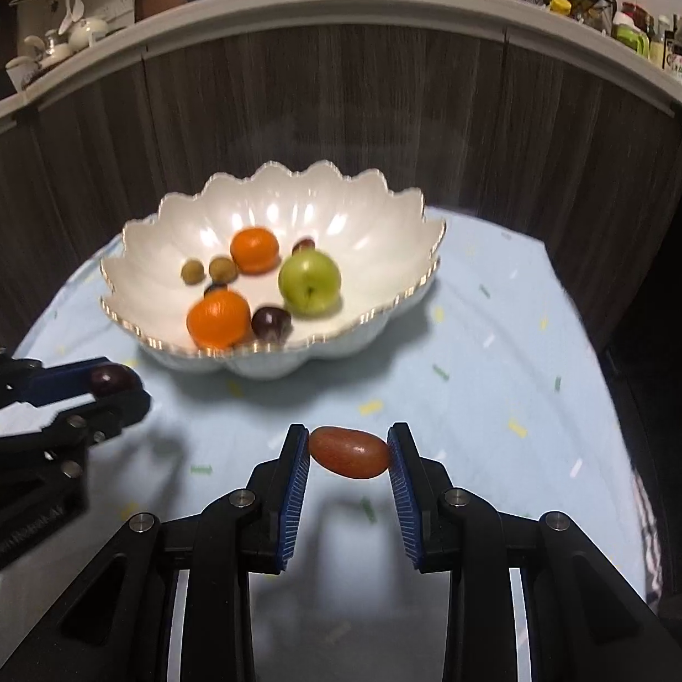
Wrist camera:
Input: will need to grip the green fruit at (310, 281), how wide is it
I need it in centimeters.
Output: 4.7 cm.
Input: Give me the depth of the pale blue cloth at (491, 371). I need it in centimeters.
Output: 23.3 cm.
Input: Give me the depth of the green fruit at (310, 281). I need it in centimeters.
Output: 24.3 cm.
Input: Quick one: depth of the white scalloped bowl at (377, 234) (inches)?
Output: 12.5 in.
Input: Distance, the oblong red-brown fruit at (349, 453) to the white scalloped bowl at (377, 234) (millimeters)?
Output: 251 mm.
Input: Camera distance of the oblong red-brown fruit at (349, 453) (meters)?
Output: 0.112 m.
